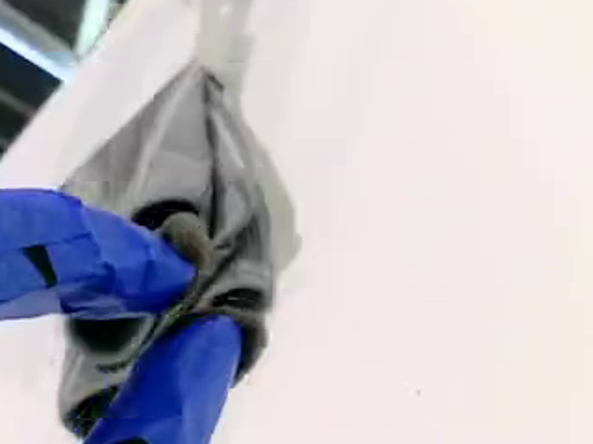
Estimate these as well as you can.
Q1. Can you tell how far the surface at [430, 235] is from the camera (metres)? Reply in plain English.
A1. Relative to the camera, the surface at [430, 235] sits at a depth of 0.237 m.

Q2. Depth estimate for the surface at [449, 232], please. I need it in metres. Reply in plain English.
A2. The camera sees the surface at [449, 232] at a depth of 0.233 m.

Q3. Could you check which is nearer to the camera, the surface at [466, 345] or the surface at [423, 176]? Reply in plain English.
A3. Of the surface at [466, 345] and the surface at [423, 176], the camera is closer to the surface at [466, 345].

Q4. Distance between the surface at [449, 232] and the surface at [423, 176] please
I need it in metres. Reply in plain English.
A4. Taking depth into account, the surface at [449, 232] and the surface at [423, 176] are 0.029 m apart.

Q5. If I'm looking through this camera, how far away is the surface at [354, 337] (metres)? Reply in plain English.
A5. The z-distance from the camera to the surface at [354, 337] is 0.235 m.

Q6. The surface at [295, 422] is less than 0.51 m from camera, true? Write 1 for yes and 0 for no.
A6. 1

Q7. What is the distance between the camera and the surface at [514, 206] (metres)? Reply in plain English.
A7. The depth of the surface at [514, 206] is 0.221 m.

